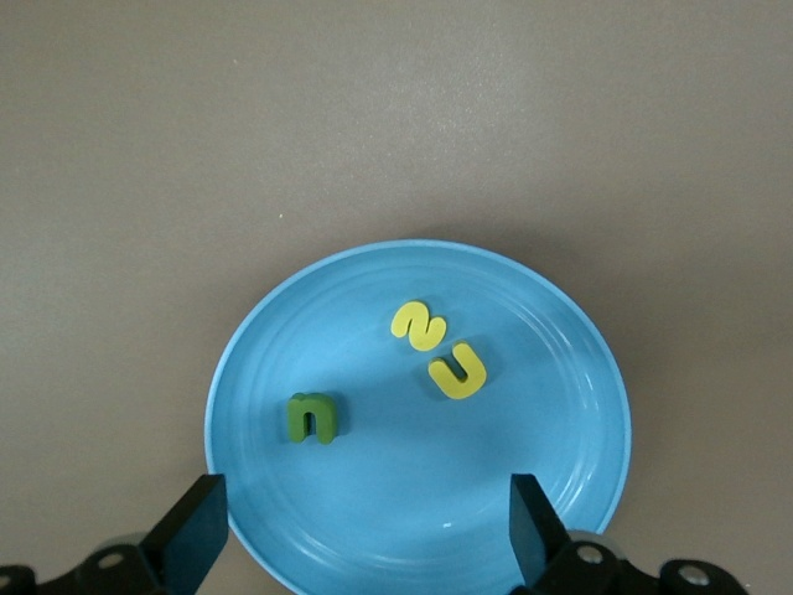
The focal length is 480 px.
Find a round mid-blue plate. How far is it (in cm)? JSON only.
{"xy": [392, 508], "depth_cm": 24.8}
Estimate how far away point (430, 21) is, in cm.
20.5
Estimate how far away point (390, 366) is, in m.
0.232
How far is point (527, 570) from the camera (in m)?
0.130
